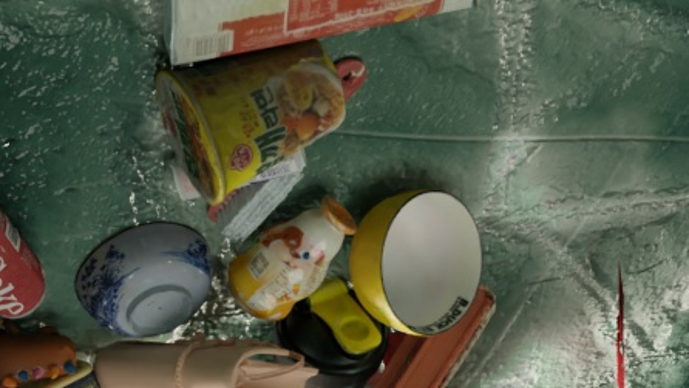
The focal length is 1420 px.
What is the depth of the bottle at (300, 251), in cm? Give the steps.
Edges: (239, 305), (346, 209)
True size ≈ 11.4 cm
Size in pixels = √((346 - 239)² + (305 - 209)²) = 144 px
Depth = focal length × true size / size in pixels = 1420 × 11.4 / 144 = 112.4 cm
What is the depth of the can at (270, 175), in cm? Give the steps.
Edges: (172, 178), (302, 171)
True size ≈ 9.5 cm
Size in pixels = √((302 - 172)² + (178 - 171)²) = 130 px
Depth = focal length × true size / size in pixels = 1420 × 9.5 / 130 = 103.8 cm
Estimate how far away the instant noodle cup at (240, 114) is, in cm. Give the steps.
Edges: (173, 142), (339, 72)
True size ≈ 12.4 cm
Size in pixels = √((339 - 173)² + (142 - 72)²) = 180 px
Depth = focal length × true size / size in pixels = 1420 × 12.4 / 180 = 97.8 cm
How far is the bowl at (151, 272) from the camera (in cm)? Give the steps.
Edges: (74, 278), (213, 278)
True size ≈ 10.9 cm
Size in pixels = 213 - 74 = 139 px
Depth = focal length × true size / size in pixels = 1420 × 10.9 / 139 = 111.4 cm
